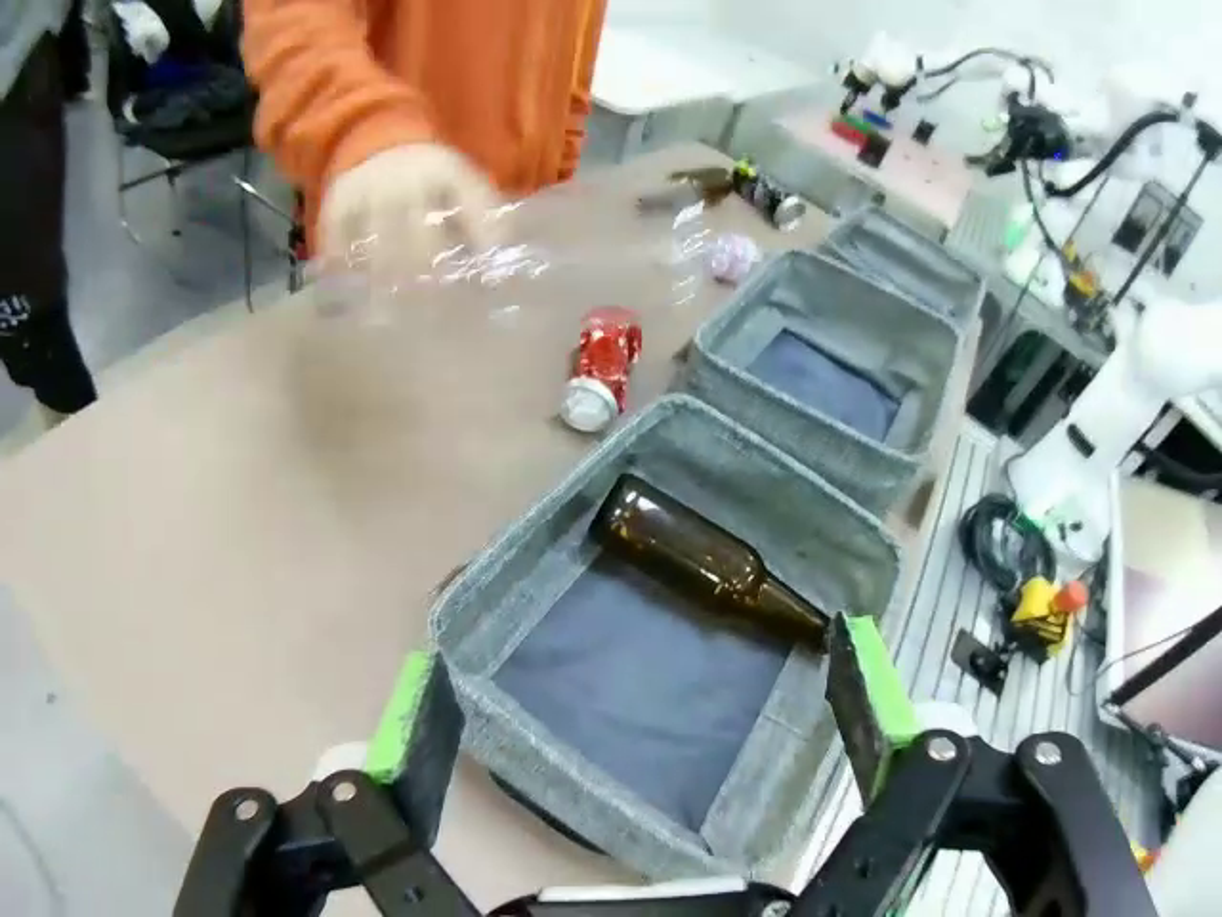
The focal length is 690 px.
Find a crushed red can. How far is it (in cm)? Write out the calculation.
Position in the image: (600, 358)
Opposite edges: (572, 362), (629, 377)
Apparent span = sqrt((629 - 572)^2 + (377 - 362)^2) = 59 px
True span: about 4.9 cm
Depth = focal length * true span / apparent span = 690 * 4.9 / 59 = 57.3 cm
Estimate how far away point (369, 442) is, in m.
0.498
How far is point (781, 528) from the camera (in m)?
0.518
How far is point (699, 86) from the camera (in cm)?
165.1
